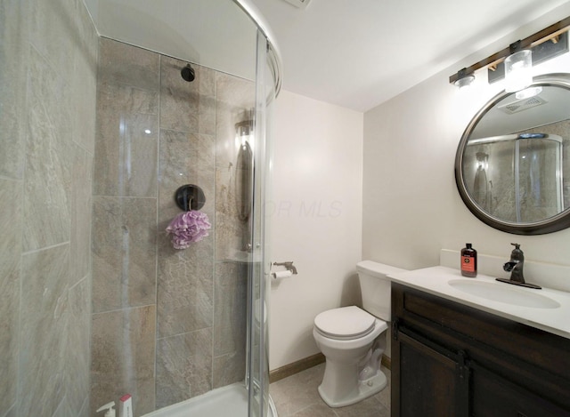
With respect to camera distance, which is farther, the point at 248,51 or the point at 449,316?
the point at 248,51

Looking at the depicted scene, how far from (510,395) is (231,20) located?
5.93 feet

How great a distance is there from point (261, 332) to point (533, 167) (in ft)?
5.07

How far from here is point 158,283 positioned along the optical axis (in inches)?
42.6

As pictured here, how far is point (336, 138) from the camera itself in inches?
70.8

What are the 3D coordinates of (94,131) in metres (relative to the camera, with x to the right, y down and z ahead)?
(-0.85, -0.35, 0.92)

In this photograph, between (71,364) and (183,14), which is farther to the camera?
(183,14)

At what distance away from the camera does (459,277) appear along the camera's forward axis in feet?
3.57

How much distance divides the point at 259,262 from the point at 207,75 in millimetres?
1104

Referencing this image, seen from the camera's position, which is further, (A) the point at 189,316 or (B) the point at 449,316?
(A) the point at 189,316

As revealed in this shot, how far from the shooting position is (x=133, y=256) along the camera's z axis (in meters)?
1.03

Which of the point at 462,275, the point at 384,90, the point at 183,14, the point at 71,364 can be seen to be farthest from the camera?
the point at 384,90

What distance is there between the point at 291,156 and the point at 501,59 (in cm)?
123

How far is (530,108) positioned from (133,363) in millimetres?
2361

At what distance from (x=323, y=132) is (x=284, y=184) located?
0.59 meters

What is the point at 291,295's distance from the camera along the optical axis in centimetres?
159

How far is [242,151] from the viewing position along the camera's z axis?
3.82ft

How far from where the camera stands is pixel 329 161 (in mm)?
1763

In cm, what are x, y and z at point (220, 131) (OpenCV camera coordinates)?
(-37, -45, 120)

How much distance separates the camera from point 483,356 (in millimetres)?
769

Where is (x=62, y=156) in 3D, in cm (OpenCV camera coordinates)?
(-73, -17, 68)

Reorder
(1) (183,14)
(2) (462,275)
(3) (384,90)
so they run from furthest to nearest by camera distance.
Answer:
(3) (384,90), (2) (462,275), (1) (183,14)

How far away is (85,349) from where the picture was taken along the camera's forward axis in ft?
2.97
